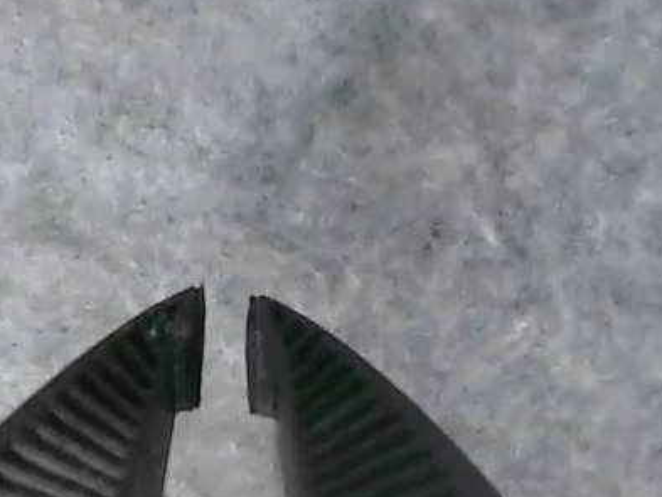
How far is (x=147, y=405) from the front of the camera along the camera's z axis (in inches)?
4.09

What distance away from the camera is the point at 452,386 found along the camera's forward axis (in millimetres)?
154

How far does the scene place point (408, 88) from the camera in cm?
13.4

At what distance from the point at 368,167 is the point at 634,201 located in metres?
0.050

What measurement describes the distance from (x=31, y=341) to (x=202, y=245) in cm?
3.8

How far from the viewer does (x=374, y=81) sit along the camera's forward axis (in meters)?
0.133

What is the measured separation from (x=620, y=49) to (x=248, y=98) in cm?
6.6

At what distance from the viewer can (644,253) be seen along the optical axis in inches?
5.86

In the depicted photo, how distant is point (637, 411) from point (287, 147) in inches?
3.50

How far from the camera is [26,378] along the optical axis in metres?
0.145

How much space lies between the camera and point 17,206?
0.135 metres

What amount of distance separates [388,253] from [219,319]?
0.034 meters

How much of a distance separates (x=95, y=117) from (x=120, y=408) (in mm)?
55

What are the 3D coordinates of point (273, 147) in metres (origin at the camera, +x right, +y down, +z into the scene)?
(-0.010, -0.018, 0.135)

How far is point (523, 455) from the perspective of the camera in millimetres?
160

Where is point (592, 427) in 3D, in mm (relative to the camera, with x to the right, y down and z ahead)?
(52, 36, 160)

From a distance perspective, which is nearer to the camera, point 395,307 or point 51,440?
point 51,440

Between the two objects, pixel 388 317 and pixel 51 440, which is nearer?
pixel 51 440

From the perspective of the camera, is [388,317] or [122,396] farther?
[388,317]

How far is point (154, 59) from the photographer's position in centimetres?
12.8

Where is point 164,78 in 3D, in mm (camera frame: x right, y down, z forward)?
(-29, -30, 130)
